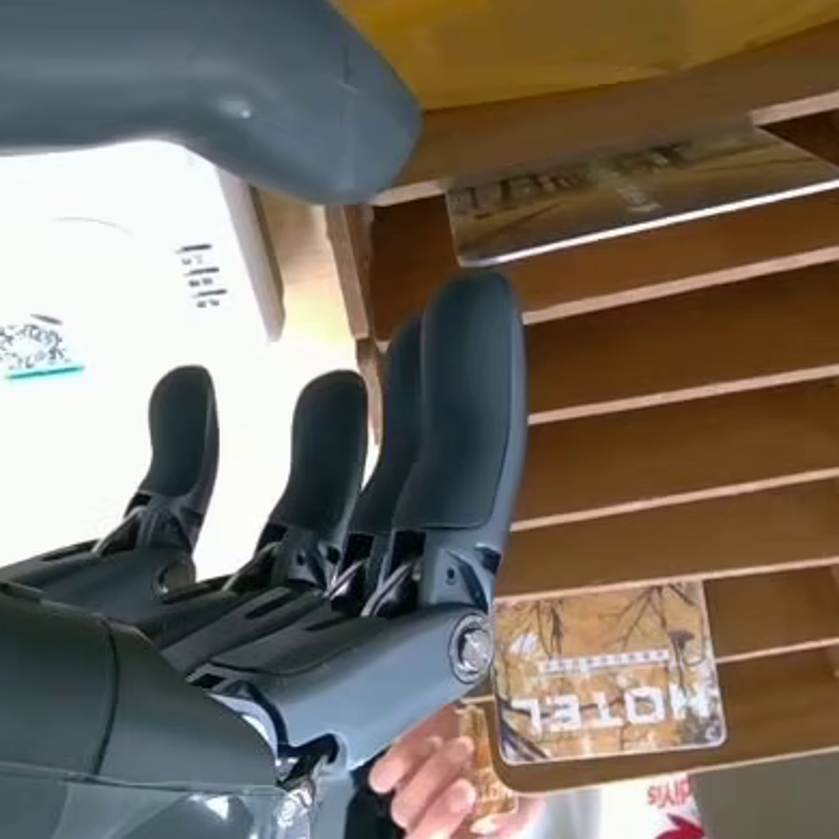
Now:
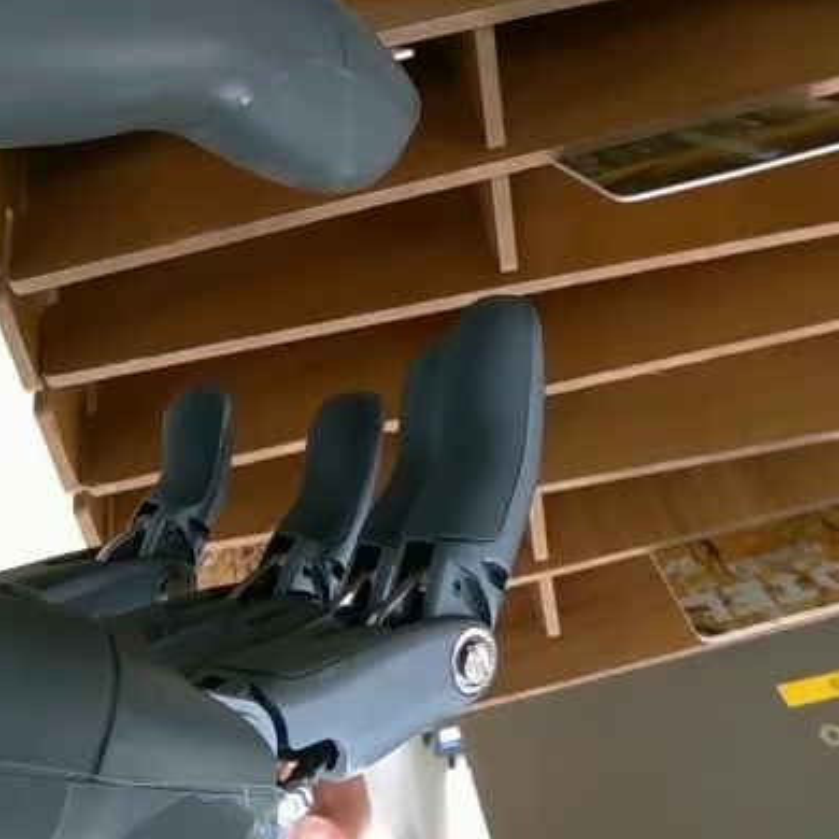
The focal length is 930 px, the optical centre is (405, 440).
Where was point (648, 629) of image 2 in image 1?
out of view
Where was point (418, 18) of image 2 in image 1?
[836, 83]
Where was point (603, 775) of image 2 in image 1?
[830, 797]
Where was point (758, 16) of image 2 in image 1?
out of view
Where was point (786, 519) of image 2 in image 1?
out of view
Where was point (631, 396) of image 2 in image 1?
out of view
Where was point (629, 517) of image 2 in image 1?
out of view
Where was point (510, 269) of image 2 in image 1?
out of view
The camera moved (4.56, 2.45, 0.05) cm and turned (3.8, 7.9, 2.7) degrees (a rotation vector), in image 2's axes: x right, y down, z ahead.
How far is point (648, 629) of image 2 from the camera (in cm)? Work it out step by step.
Match in image 1: out of view, so can't triangulate
Estimated depth: about 24.3 cm
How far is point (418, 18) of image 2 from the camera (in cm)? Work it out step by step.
Match in image 1: (836, 83)
Lens distortion: small
Without the rotation = (836, 83) rotated by (-3.8, -7.9, -2.7) degrees = (667, 152)
Parallax in x = 667 - 418 = 249 px
Pixels from centre = 667 - 405 = 262 px
Depth = (focal length * move right - pixels from centre * move ahead) / parallax = (930 * 4.56 - 262 * 0.05) / 249 = (4240.8 - 13.1) / 249 = 4227.7 / 249 = 17.0 cm
